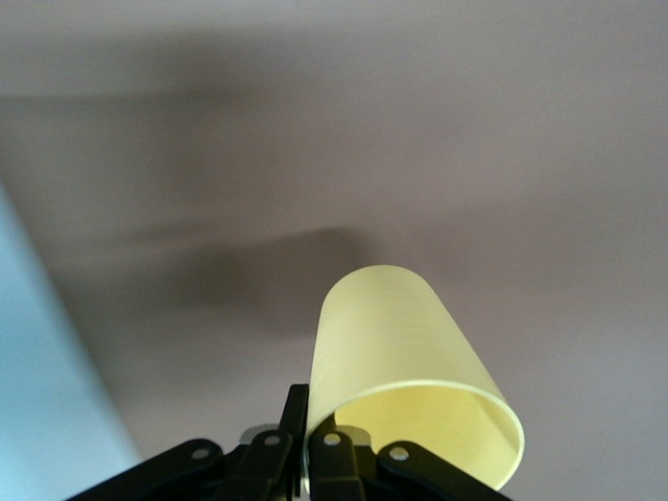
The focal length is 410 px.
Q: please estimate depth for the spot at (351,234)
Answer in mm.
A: 258
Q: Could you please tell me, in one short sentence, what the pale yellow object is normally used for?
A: It is a cup, normally used for holding drinks.
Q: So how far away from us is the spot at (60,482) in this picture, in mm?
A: 325
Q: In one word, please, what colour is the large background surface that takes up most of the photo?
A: Grey
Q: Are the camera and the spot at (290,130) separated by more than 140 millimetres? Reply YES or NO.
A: YES.
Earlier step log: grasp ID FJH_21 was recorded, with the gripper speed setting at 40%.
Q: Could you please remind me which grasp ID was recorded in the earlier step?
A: Grasp ID FJH_21
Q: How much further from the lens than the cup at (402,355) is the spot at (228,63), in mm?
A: 61
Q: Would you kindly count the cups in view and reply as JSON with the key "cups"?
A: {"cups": 1}
